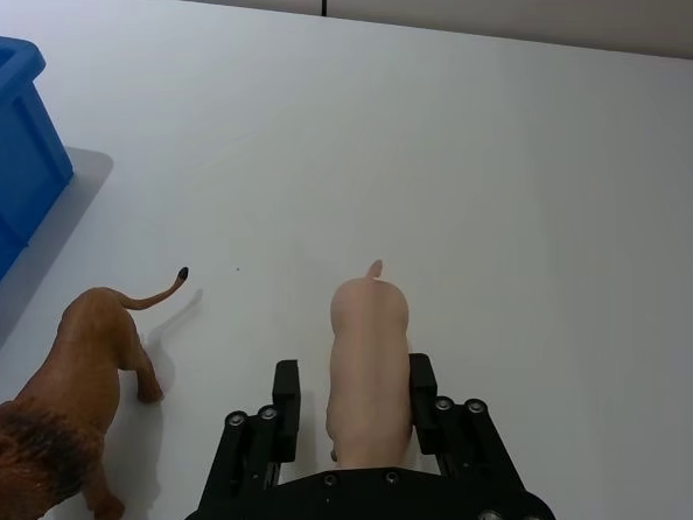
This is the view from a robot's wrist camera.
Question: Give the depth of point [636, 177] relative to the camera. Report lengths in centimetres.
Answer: about 30.0cm

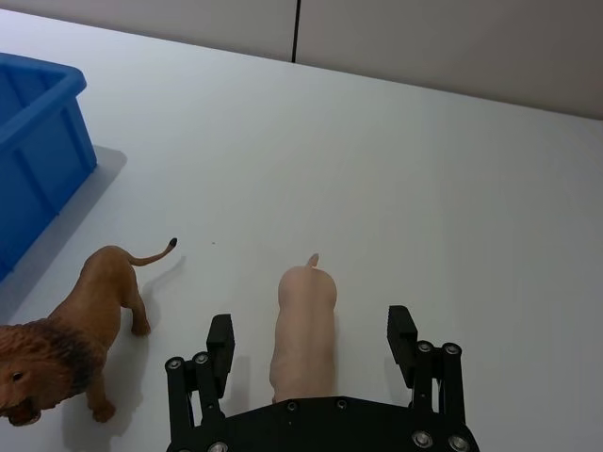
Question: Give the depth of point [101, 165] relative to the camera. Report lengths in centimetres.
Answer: about 29.5cm

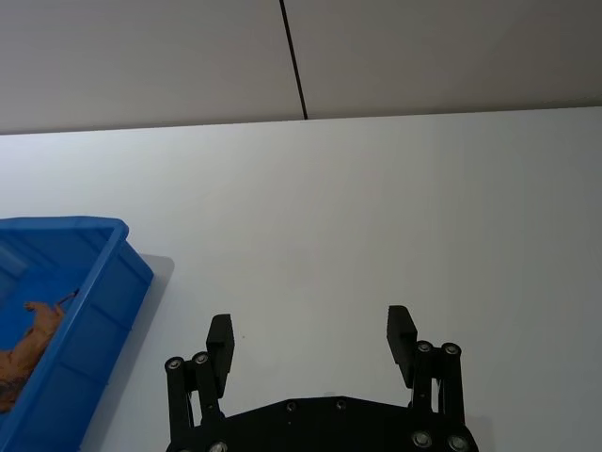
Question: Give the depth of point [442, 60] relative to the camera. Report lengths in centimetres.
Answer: about 39.7cm

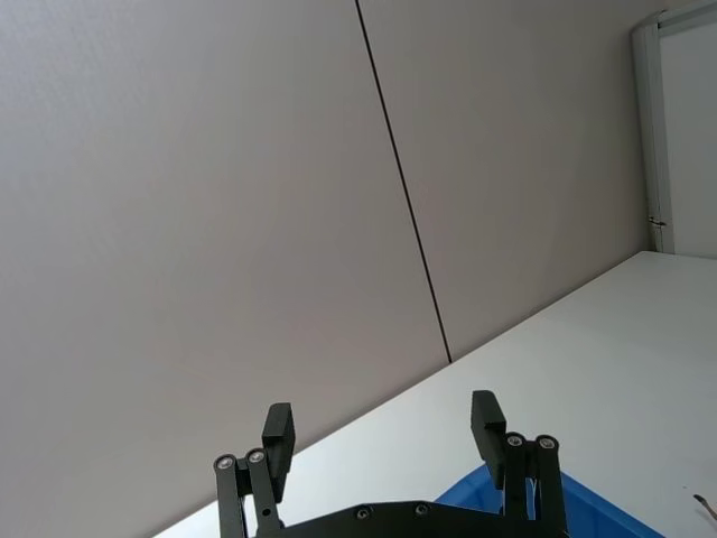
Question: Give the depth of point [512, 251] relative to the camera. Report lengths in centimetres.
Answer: about 64.0cm

